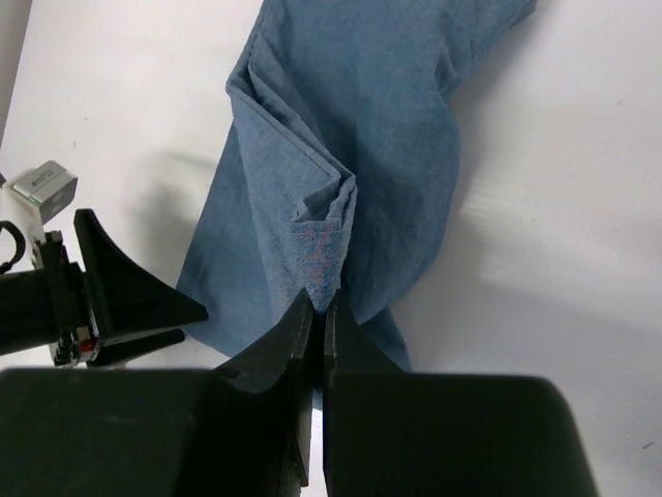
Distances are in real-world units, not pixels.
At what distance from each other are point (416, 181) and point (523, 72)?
10.2 cm

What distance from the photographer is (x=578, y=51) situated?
0.829 feet

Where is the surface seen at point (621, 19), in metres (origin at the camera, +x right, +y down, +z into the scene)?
(0.171, -0.137, 0.244)

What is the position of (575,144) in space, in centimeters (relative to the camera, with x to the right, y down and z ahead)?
(14.7, -6.3, 25.1)

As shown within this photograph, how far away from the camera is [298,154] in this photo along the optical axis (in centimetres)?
20.7

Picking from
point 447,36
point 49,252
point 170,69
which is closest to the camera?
point 447,36

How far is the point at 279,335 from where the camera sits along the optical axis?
0.10m

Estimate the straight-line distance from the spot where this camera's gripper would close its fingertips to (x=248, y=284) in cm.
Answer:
20.0

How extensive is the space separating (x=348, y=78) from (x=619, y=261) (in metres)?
0.21

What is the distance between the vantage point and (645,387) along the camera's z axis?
0.23 meters

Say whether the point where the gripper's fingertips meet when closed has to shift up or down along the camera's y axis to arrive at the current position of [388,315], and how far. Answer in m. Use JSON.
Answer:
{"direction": "down", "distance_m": 0.030}

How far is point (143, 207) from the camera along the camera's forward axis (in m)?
0.41

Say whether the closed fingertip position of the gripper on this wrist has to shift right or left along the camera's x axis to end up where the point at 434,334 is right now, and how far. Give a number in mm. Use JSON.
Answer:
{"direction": "right", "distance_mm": 71}

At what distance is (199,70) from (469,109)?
0.862 ft

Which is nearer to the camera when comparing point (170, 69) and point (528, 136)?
point (528, 136)

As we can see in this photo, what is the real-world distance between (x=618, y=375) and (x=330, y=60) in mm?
281

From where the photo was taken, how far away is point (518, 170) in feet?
0.86

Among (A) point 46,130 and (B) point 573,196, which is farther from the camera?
(A) point 46,130

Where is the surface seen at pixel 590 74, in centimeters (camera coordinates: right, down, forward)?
(15.5, -10.7, 25.0)

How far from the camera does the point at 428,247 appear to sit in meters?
0.27

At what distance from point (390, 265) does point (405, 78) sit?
123 millimetres

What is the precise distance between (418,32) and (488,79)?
0.06 meters

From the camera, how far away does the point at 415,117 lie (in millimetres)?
261

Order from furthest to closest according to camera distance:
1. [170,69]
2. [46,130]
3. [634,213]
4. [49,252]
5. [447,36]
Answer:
[46,130], [170,69], [49,252], [447,36], [634,213]

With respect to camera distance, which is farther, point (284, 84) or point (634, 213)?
point (284, 84)

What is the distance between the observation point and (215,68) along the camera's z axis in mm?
382

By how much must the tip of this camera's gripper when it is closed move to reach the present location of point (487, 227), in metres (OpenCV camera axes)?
(0.104, -0.031, 0.120)
